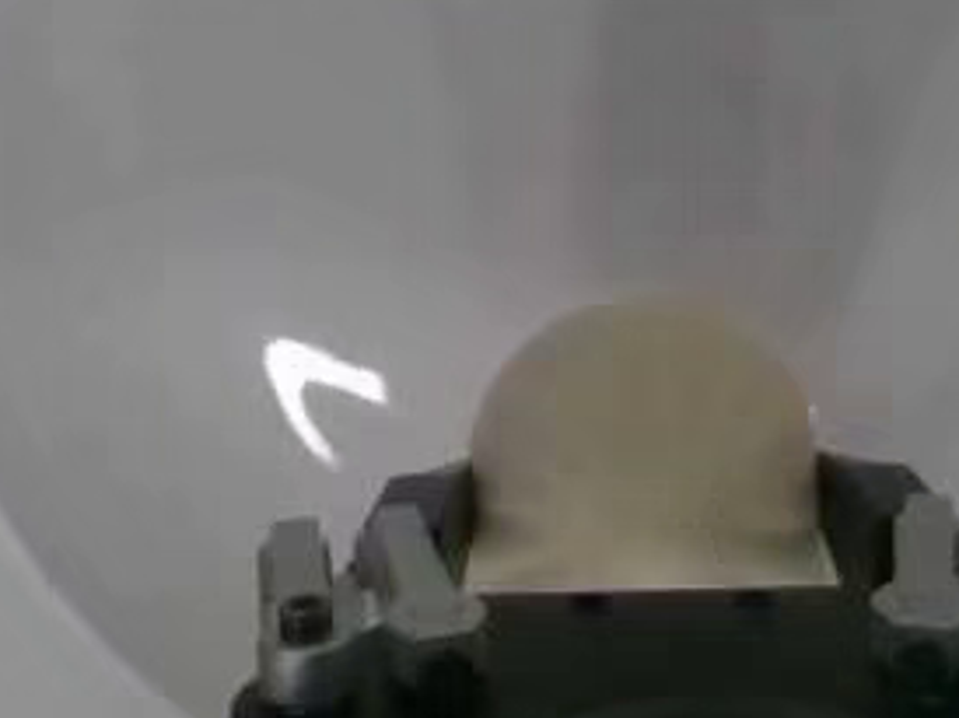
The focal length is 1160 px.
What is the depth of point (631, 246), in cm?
27.1
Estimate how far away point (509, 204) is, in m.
0.269
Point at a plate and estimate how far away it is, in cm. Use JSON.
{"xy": [197, 106], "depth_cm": 26.2}
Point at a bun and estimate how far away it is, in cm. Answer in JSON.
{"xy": [645, 450], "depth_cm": 22.6}
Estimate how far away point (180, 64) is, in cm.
26.0
